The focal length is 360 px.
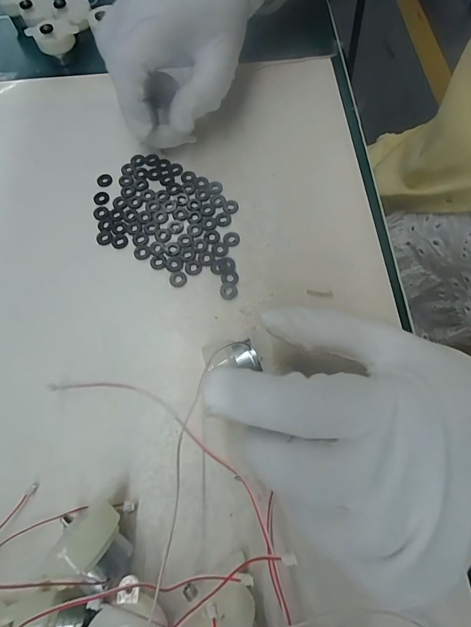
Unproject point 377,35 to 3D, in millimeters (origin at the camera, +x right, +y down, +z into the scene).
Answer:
(627, -1249, 1483)

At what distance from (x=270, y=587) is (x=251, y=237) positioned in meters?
0.177

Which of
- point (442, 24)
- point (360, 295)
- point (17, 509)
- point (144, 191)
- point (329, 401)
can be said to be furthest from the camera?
point (442, 24)

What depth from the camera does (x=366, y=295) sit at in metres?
0.216

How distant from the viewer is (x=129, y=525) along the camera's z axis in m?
0.180

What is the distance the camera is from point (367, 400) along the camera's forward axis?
145mm

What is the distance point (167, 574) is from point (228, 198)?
209 millimetres

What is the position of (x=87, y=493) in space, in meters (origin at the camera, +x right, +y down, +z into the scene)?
(-0.074, 0.087, 0.184)

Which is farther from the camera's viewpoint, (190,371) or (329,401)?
(190,371)

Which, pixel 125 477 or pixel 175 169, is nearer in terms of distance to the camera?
pixel 125 477

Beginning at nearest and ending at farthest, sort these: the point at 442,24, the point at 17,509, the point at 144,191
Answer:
the point at 17,509 → the point at 144,191 → the point at 442,24

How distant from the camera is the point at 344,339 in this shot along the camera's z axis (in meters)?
0.174

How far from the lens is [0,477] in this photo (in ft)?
0.604

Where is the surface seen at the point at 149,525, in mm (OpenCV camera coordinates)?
(-42, 99, 181)

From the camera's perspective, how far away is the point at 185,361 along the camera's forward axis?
0.205 m

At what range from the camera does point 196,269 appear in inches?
8.76

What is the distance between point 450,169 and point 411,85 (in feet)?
6.172

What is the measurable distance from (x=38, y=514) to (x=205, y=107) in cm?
25.2

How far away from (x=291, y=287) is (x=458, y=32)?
2.000 meters

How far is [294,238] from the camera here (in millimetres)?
227

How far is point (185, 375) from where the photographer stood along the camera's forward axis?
0.659 feet

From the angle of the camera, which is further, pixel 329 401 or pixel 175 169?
pixel 175 169

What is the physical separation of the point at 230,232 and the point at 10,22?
326 mm
